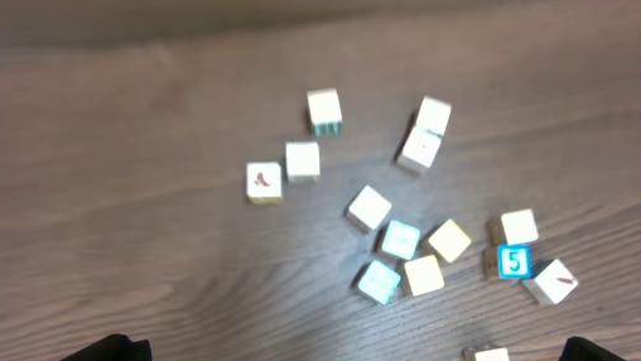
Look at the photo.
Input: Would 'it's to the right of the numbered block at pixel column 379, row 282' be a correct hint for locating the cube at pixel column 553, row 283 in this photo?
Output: yes
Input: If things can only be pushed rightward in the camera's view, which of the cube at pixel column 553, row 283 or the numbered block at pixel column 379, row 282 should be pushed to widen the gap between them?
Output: the cube
